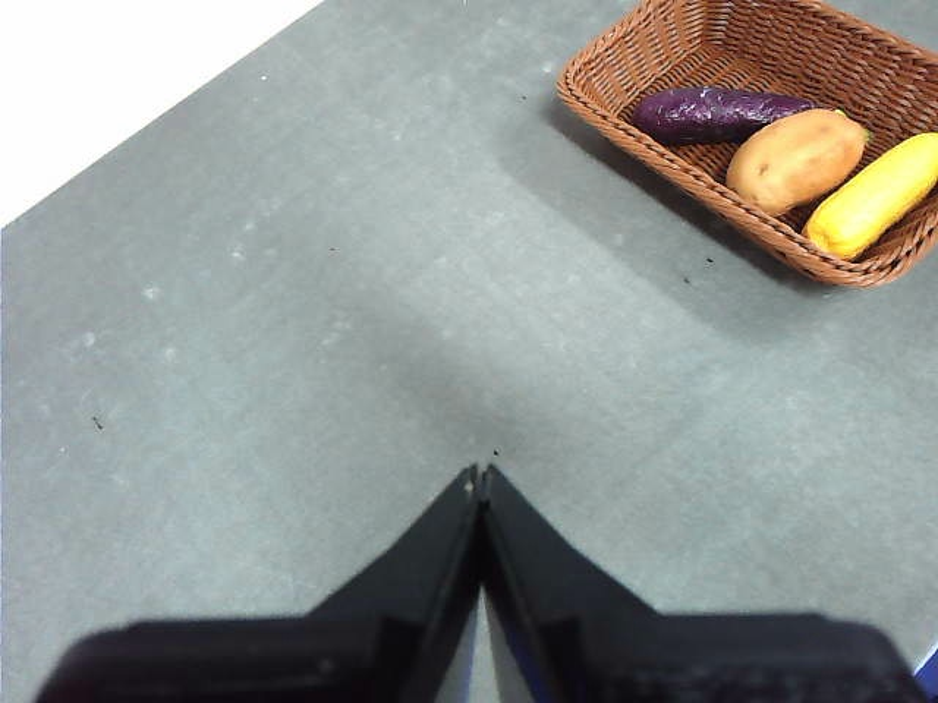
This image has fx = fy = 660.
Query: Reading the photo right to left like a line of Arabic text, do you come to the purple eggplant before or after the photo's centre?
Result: Before
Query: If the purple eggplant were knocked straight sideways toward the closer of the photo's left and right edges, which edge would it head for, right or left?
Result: Right
